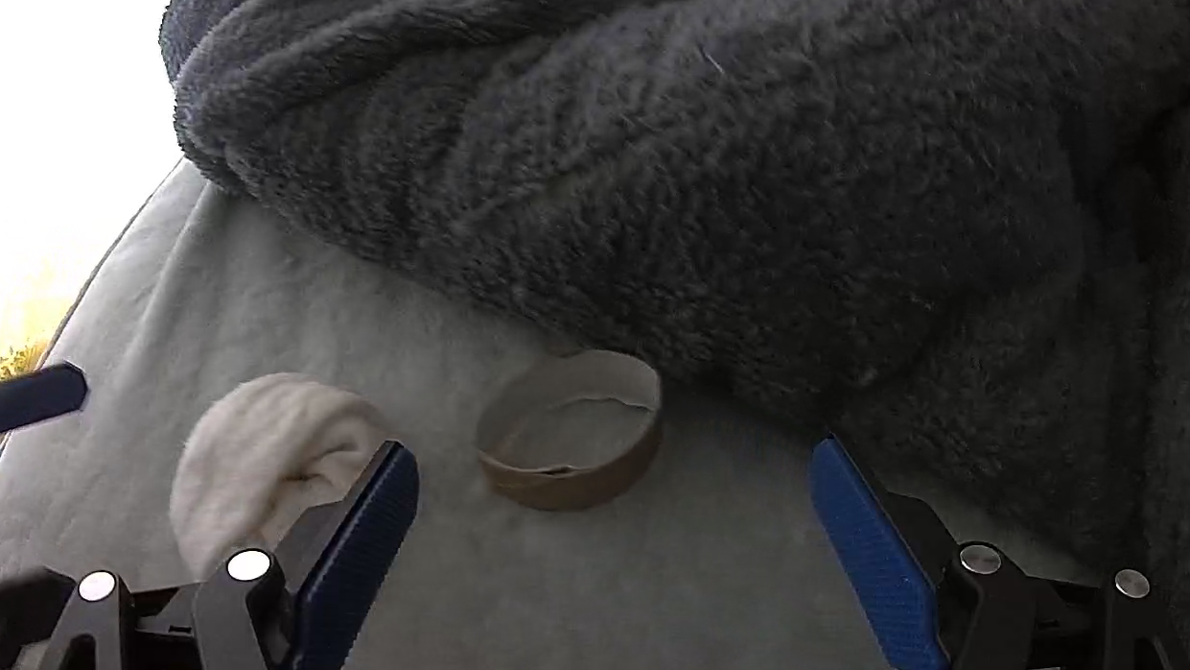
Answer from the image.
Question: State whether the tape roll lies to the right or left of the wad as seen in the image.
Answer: right

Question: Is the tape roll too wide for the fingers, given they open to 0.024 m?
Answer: Yes.

